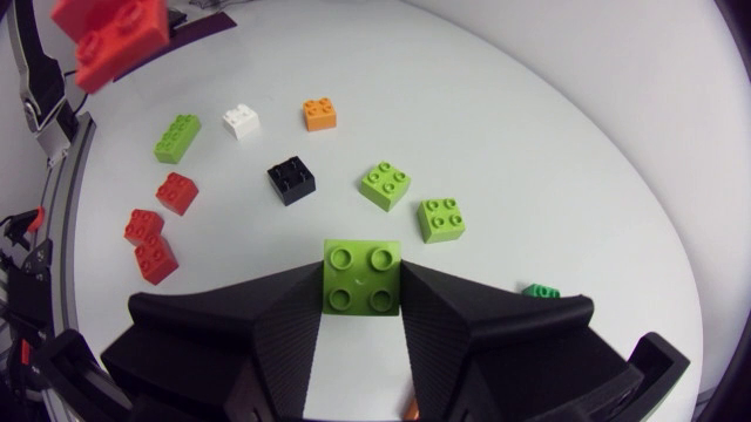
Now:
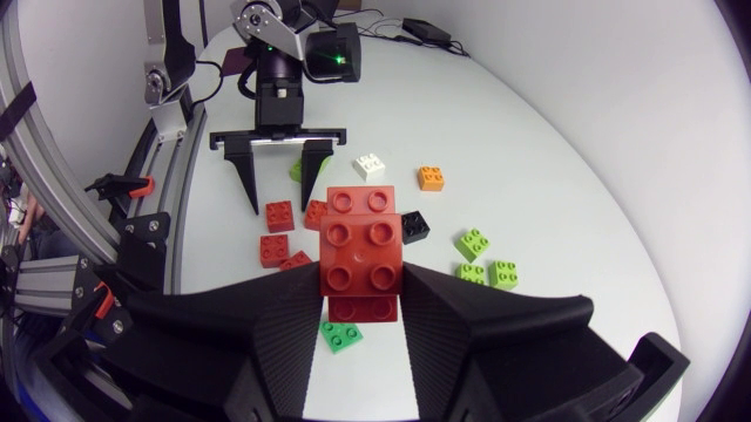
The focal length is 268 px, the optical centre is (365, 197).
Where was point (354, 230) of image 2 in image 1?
moved
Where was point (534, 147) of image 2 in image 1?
[464, 61]
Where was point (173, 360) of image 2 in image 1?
on the gripper
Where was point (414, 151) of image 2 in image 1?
[302, 90]
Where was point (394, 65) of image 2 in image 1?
[291, 15]
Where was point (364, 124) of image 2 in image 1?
[244, 79]
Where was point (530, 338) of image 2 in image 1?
on the gripper
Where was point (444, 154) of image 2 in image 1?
[341, 84]
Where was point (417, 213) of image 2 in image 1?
[295, 160]
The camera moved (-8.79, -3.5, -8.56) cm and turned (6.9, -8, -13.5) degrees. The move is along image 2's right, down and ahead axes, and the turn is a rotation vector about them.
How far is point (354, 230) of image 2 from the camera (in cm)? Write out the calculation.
In image 1: it moved, so can't triangulate
Depth by eye: about 10.5 cm
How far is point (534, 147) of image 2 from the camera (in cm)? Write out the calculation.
In image 1: (464, 61)
Lens distortion: too large to triangulate
Depth by eye: about 51.7 cm
